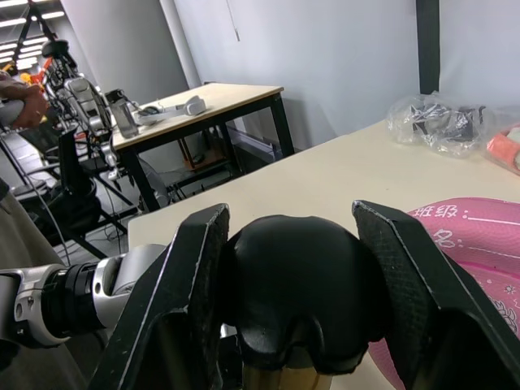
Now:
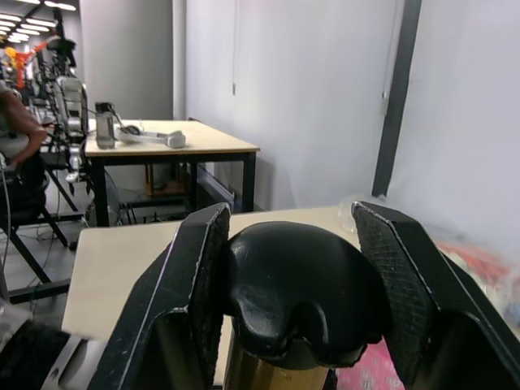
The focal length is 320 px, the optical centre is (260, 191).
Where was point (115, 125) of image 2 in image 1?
[133, 111]
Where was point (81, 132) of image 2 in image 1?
[106, 129]
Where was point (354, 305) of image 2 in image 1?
on the gripper
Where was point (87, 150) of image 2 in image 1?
[114, 144]
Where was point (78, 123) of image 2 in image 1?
[99, 121]
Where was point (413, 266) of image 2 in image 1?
on the gripper
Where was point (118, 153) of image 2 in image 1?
[144, 138]
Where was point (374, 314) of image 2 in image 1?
on the gripper
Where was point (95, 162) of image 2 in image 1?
[126, 154]
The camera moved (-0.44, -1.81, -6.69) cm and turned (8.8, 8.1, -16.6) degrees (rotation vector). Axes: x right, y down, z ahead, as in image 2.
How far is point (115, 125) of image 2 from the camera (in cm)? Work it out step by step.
In image 1: (133, 111)
Lens distortion: small
With the camera's turn undone = (133, 111) rotated by (-8.8, -8.1, 16.6) degrees = (106, 118)
Shift in x = 106 − 115 = -9 px, too small to triangulate
Estimated depth ≈ 128.6 cm
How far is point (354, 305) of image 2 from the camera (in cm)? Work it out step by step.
In image 1: it moves with the camera, so can't triangulate
Estimated depth ≈ 6.7 cm
